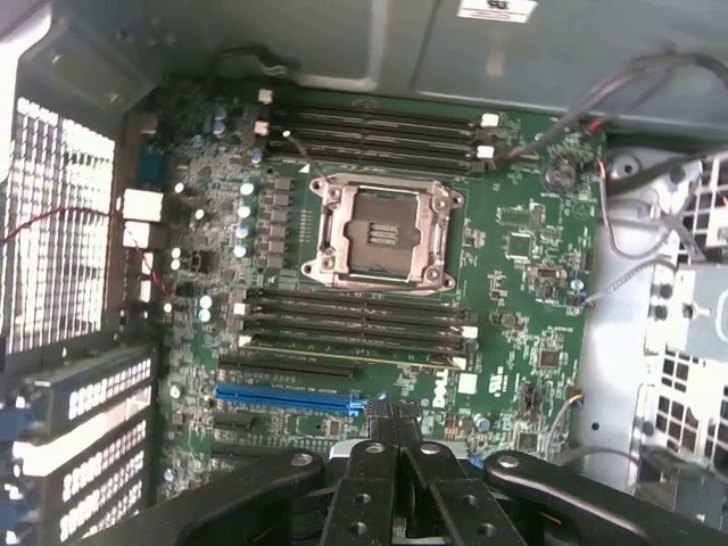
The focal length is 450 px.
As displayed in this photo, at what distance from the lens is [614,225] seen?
1.070 feet

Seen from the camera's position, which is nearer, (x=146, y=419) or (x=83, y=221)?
(x=83, y=221)

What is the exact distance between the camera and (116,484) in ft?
0.88

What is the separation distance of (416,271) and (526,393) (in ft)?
0.38

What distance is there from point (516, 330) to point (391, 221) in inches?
4.54

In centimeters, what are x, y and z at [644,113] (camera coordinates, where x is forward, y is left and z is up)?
(29.0, -18.5, 10.9)

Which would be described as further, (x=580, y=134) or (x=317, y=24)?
(x=580, y=134)

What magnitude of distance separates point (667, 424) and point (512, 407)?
0.362 feet

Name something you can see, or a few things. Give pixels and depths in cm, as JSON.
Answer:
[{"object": "empty processor socket", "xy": [381, 232], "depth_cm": 30.5}, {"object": "motherboard", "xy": [511, 250], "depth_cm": 30.9}]

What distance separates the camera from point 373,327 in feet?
1.01

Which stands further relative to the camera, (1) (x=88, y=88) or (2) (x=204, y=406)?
(2) (x=204, y=406)

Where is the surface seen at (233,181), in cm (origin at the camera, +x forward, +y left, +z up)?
(30.7, 8.8, 6.7)

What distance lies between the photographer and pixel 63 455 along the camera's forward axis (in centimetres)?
21.4

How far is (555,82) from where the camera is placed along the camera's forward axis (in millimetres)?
262

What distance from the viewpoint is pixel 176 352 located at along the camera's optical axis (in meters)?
0.31

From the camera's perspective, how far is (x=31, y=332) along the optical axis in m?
0.21

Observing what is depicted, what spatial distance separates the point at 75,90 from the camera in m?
0.21

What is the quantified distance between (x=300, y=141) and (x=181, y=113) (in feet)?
0.28
